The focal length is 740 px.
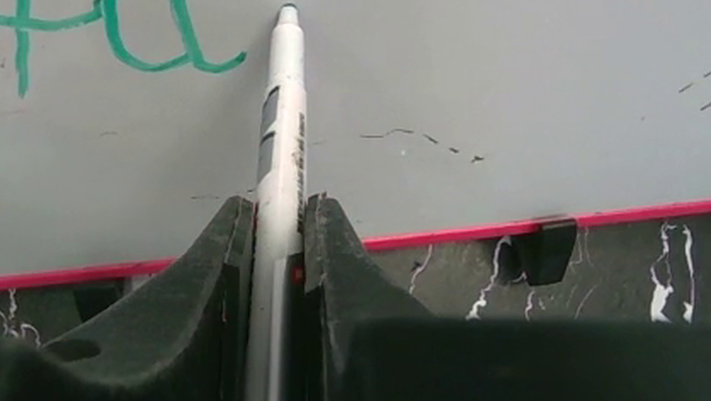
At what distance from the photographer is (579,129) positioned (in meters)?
0.233

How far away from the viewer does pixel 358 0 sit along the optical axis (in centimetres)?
18.3

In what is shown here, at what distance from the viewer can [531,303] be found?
0.959 ft

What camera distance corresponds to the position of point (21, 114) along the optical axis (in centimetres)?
19.0

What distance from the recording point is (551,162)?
242 mm

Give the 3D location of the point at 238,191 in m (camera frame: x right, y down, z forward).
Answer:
(-0.036, -0.003, 0.227)

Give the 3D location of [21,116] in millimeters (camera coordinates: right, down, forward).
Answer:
(-89, -22, 191)

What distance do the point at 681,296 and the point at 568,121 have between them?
0.115 meters

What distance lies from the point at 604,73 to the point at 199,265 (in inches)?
6.02

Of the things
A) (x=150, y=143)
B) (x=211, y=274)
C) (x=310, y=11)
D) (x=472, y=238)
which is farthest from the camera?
(x=472, y=238)

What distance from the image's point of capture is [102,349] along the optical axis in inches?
2.90

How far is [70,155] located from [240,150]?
48 mm

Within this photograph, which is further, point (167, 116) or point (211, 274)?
point (167, 116)

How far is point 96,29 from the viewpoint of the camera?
0.575 ft

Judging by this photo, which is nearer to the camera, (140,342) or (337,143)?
(140,342)

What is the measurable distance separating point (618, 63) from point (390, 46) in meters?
0.070

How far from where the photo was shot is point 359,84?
204mm

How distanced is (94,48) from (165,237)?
76 mm

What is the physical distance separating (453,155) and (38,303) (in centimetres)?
15.5

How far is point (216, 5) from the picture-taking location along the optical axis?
176 millimetres

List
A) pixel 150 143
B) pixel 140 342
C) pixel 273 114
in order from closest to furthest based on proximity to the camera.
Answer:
pixel 140 342
pixel 273 114
pixel 150 143

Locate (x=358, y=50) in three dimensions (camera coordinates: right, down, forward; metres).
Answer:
(0.001, -0.040, 0.194)

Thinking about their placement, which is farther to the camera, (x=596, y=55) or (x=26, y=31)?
(x=596, y=55)
